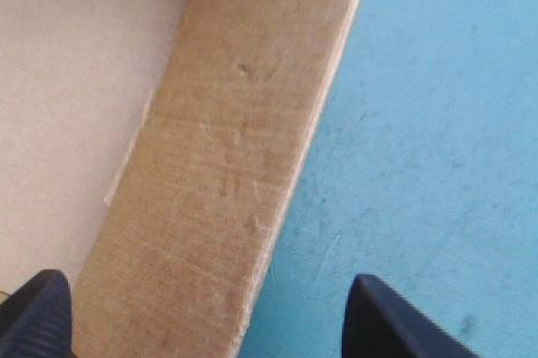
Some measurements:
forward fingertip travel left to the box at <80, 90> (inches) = 7.6
